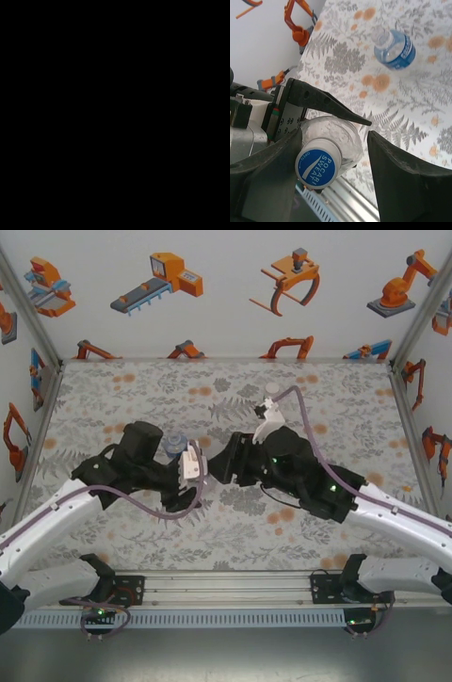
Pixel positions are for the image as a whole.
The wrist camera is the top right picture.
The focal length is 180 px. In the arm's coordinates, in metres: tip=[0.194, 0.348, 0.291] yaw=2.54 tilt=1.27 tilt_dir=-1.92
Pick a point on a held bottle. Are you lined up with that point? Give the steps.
Held bottle: pixel (319, 163)
Going straight down, the gripper lands at: (339, 134)
Error right in the picture ~ 0.009 m (measured parallel to the ground, though from here the point appears left of the landing spot)
Error up in the picture ~ -0.024 m
Picture right, in the arm's axes = (cos(yaw), sin(yaw)) = (cos(2.54), sin(2.54)) = (-0.824, 0.566)
Picture up, in the arm's axes = (-sin(yaw), cos(yaw)) = (-0.566, -0.824)
Move = error right * picture right + error up * picture up = 0.009 * (-0.824, 0.566) + (-0.024) * (-0.566, -0.824) = (0.006, 0.025) m
New position = tip + move = (0.194, 0.348) + (0.006, 0.025) = (0.200, 0.373) m
Distance to move = sqrt(0.006**2 + 0.025**2) = 0.026 m
Lined up (within 0.02 m)? 0.026 >= 0.02, so no
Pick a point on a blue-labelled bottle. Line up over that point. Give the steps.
Blue-labelled bottle: pixel (396, 48)
Going straight down, the gripper lands at: (339, 134)
Error right in the picture ~ 0.008 m
Error up in the picture ~ 0.163 m
Picture right, in the arm's axes = (cos(yaw), sin(yaw)) = (cos(2.54), sin(2.54)) = (-0.824, 0.566)
Picture up, in the arm's axes = (-sin(yaw), cos(yaw)) = (-0.566, -0.824)
Move = error right * picture right + error up * picture up = 0.008 * (-0.824, 0.566) + 0.163 * (-0.566, -0.824) = (-0.099, -0.130) m
New position = tip + move = (0.194, 0.348) + (-0.099, -0.130) = (0.095, 0.218) m
Distance to move = sqrt((-0.099)**2 + (-0.130)**2) = 0.163 m
Lined up before the move (within 0.02 m)? 0.163 >= 0.02, so no
